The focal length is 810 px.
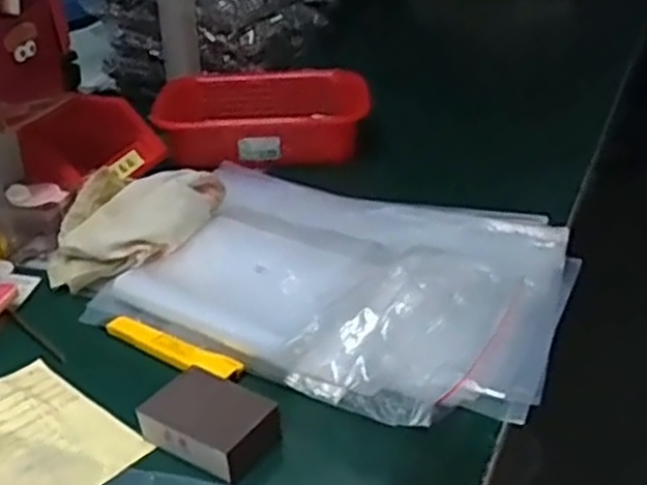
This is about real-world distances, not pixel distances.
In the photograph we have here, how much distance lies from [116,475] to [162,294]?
15.7 centimetres

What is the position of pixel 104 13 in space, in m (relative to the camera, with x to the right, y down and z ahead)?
(-0.258, -0.269, 0.947)

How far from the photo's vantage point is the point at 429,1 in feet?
5.687

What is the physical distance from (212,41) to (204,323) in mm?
450

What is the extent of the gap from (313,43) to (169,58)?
1.978 ft

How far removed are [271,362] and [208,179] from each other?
197mm

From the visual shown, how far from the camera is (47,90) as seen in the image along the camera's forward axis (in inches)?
24.31

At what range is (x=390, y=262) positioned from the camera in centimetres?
56.3

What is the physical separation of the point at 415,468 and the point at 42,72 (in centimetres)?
40.0

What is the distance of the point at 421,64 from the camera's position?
6.349 feet

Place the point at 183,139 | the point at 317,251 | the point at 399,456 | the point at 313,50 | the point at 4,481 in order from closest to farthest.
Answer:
the point at 4,481 → the point at 399,456 → the point at 317,251 → the point at 183,139 → the point at 313,50

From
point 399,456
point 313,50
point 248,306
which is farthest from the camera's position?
point 313,50

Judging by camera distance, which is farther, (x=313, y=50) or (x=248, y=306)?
(x=313, y=50)

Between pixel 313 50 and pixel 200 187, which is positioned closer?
pixel 200 187

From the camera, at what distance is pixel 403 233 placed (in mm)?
681

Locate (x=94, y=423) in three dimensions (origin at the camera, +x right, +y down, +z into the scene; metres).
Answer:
(-0.143, 0.113, 0.495)

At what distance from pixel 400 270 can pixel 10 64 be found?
1.040 feet

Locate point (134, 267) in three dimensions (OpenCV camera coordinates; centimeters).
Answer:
(-14.4, 1.9, 60.6)

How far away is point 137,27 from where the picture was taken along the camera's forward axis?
3.071ft

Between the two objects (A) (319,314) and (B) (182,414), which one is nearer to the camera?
(B) (182,414)

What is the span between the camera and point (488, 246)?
2.089 ft

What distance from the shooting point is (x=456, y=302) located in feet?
1.808

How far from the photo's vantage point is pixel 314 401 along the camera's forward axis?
0.510 metres
